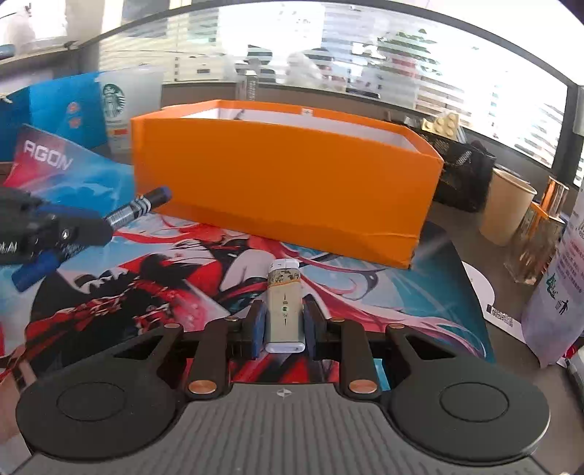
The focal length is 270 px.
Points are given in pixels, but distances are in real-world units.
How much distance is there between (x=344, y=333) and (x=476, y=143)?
1.618ft

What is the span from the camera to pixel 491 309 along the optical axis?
18.7 cm

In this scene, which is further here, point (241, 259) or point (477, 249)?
point (477, 249)

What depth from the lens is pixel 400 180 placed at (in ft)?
0.608

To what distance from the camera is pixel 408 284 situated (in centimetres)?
21.1

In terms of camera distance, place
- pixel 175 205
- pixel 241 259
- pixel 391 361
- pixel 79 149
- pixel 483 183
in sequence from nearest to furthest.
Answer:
1. pixel 391 361
2. pixel 241 259
3. pixel 175 205
4. pixel 483 183
5. pixel 79 149

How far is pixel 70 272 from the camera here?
7.07 inches

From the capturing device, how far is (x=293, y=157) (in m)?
0.198

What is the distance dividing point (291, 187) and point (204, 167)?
78 mm

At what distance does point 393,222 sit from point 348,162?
0.060 m

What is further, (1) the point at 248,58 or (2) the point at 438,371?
(1) the point at 248,58

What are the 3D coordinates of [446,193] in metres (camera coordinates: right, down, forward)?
(0.270, -0.081, 0.384)

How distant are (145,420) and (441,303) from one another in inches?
8.66

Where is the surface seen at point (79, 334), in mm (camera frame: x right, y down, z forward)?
(-133, 61, 135)

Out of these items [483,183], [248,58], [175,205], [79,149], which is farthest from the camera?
[248,58]

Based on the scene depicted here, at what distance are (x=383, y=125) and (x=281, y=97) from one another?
261 millimetres

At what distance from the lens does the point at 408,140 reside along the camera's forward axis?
0.996 ft

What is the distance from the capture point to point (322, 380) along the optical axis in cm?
13.6

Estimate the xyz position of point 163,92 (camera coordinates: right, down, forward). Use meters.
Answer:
(-0.311, -0.394, 0.590)

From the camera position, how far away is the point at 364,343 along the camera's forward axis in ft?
0.255

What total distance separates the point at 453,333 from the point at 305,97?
48.8cm

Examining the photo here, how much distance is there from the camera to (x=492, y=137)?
0.381 m

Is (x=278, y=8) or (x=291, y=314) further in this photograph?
(x=278, y=8)
